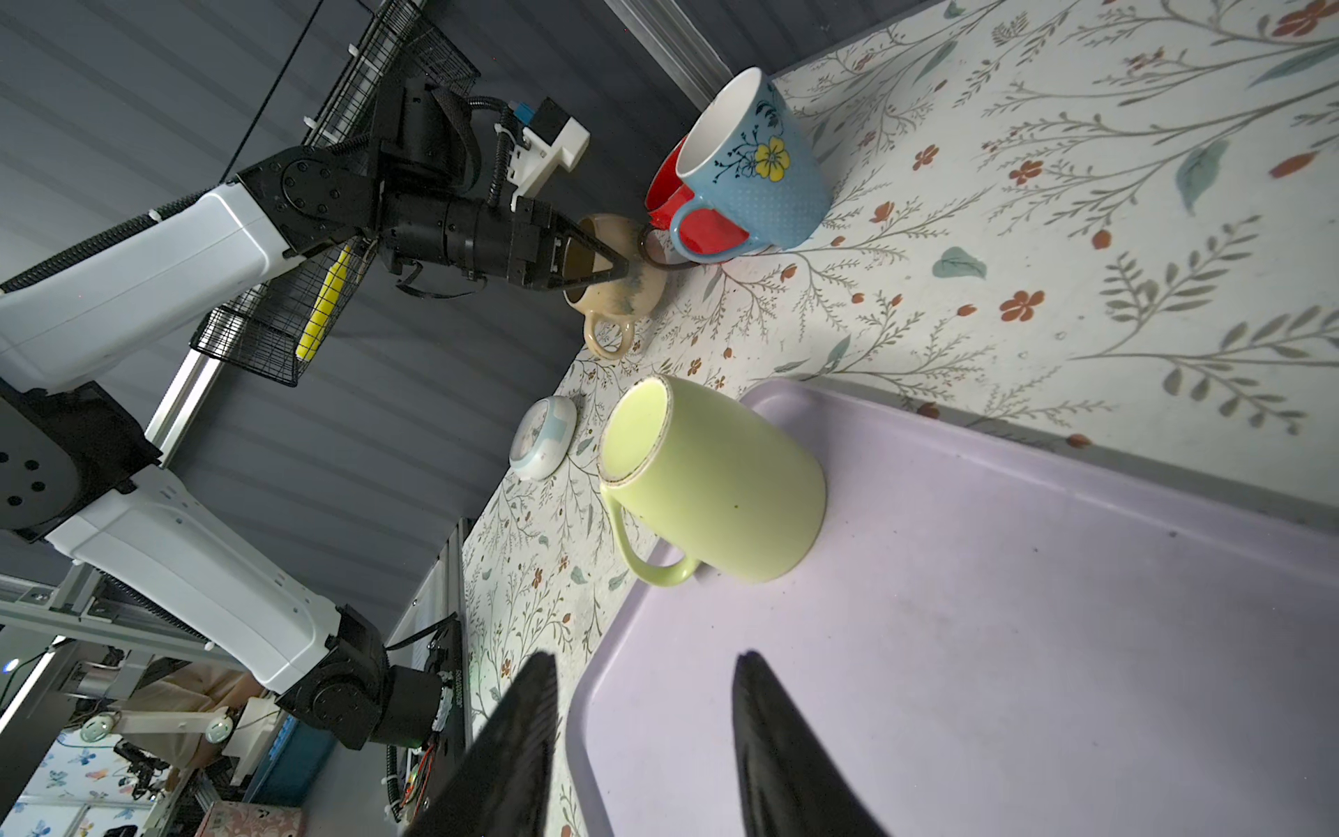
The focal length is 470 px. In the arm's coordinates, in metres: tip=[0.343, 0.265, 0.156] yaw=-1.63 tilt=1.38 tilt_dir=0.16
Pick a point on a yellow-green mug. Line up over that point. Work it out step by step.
Yellow-green mug: pixel (714, 482)
Where the gripper would land: (942, 782)
Error right in the image ≈ -0.027 m
Error up in the image ≈ 0.100 m
Image right, in the arm's axes = (cos(yaw), sin(yaw)) = (cos(-1.63), sin(-1.63)) = (-0.059, -0.998)
Image up, in the arm's axes = (-sin(yaw), cos(yaw)) = (0.998, -0.059)
Move = error right × image right + error up × image up = -0.027 × (-0.059, -0.998) + 0.100 × (0.998, -0.059) = (0.101, 0.021) m
Goal = tip + move = (0.343, 0.265) + (0.101, 0.021) = (0.444, 0.286) m
Distance to move = √(0.101² + 0.021²) = 0.103 m
Lined up before the move (within 0.02 m)? 0.103 ≥ 0.02, so no
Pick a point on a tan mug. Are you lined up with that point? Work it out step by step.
Tan mug: pixel (622, 296)
Where the gripper would land: (942, 782)
Error right in the image ≈ -0.115 m
Error up in the image ≈ 0.373 m
Image right, in the arm's axes = (cos(yaw), sin(yaw)) = (cos(-1.63), sin(-1.63)) = (-0.059, -0.998)
Image up, in the arm's axes = (-sin(yaw), cos(yaw)) = (0.998, -0.059)
Move = error right × image right + error up × image up = -0.115 × (-0.059, -0.998) + 0.373 × (0.998, -0.059) = (0.379, 0.093) m
Goal = tip + move = (0.343, 0.265) + (0.379, 0.093) = (0.722, 0.358) m
Distance to move = √(0.379² + 0.093²) = 0.390 m
Lined up (within 0.02 m)? 0.390 ≥ 0.02, so no
